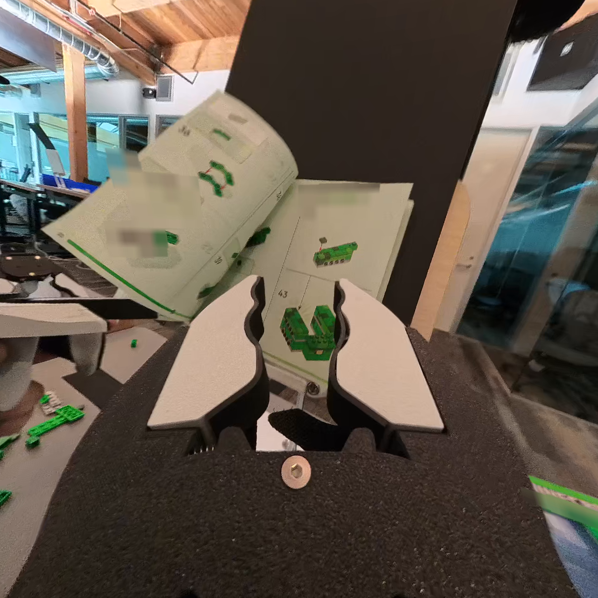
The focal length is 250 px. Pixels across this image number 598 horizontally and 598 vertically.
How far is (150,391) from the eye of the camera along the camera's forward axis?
0.069 m

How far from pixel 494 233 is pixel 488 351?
4.468ft

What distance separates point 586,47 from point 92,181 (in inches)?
225.29

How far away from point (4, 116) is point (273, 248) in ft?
26.533

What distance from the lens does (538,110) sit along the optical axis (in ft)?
8.361

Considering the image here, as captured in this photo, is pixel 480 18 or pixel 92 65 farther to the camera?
pixel 92 65

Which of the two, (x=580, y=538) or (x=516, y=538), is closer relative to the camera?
(x=516, y=538)

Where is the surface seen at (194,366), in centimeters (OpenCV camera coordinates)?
(-3.2, 2.1, 7.6)

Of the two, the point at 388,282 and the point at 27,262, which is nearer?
the point at 388,282

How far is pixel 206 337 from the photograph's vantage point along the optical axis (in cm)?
8.6

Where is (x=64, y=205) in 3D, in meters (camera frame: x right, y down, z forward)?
(-3.123, -1.250, 3.338)

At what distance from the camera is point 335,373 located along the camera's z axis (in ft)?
0.244

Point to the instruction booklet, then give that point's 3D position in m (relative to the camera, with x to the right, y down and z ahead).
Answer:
(291, 226), at (-0.008, -0.074, 0.257)

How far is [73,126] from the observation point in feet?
12.444

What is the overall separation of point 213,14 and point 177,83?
1.398 m

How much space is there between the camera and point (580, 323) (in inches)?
91.15

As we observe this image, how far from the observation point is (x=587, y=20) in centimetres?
211.3

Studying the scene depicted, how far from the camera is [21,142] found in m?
4.792
